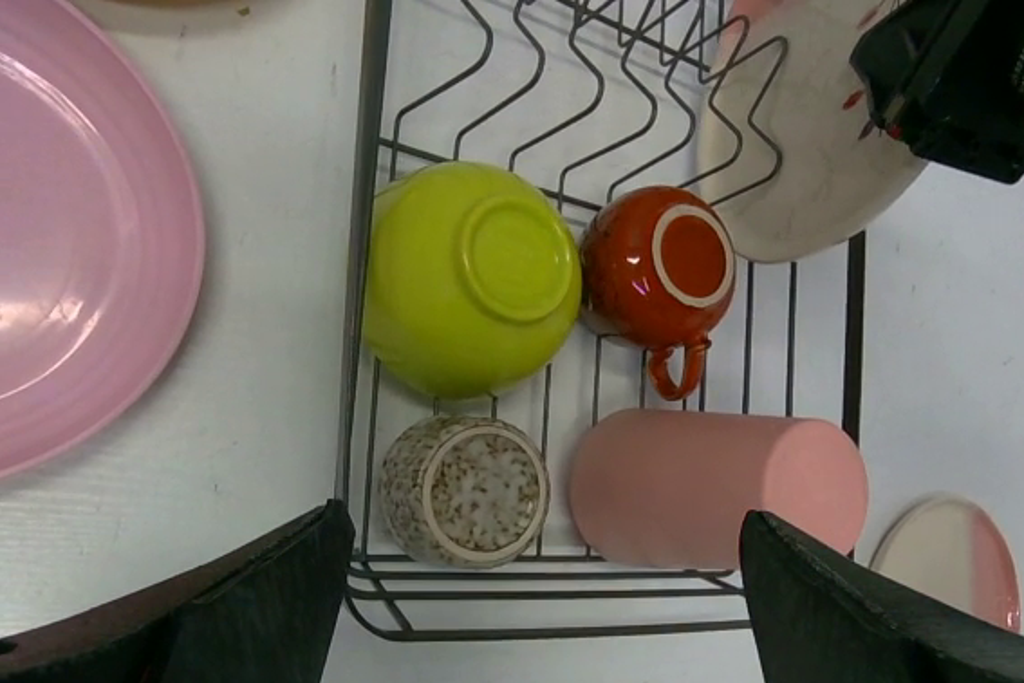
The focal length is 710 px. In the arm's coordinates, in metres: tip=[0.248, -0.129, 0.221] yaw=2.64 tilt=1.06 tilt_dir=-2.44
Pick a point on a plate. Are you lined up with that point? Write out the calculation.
Plate: pixel (98, 199)
Going straight down, the gripper lands at: (316, 502)
Error right in the image ~ -0.091 m
Error up in the image ~ 0.121 m
Image right, in the arm's axes = (cos(yaw), sin(yaw)) = (cos(2.64), sin(2.64)) = (-0.877, 0.481)
Image up, in the arm's axes = (-sin(yaw), cos(yaw)) = (-0.481, -0.877)
Move = error right * image right + error up * image up = -0.091 * (-0.877, 0.481) + 0.121 * (-0.481, -0.877) = (0.022, -0.150) m
New position = tip + move = (0.248, -0.129) + (0.022, -0.150) = (0.270, -0.279) m
Length of the move = sqrt(0.022**2 + (-0.150)**2) = 0.152 m
Lined up (within 0.02 m)? 0.152 >= 0.02, so no
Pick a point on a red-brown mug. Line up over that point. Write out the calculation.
Red-brown mug: pixel (656, 248)
Going straight down, the gripper lands at: (316, 502)
Error right in the image ~ 0.131 m
Error up in the image ~ 0.120 m
Image right, in the arm's axes = (cos(yaw), sin(yaw)) = (cos(2.64), sin(2.64)) = (-0.877, 0.481)
Image up, in the arm's axes = (-sin(yaw), cos(yaw)) = (-0.481, -0.877)
Move = error right * image right + error up * image up = 0.131 * (-0.877, 0.481) + 0.120 * (-0.481, -0.877) = (-0.173, -0.042) m
New position = tip + move = (0.248, -0.129) + (-0.173, -0.042) = (0.075, -0.171) m
Length of the move = sqrt((-0.173)**2 + (-0.042)**2) = 0.178 m
Lined up to begin with (within 0.02 m)? 0.178 >= 0.02, so no
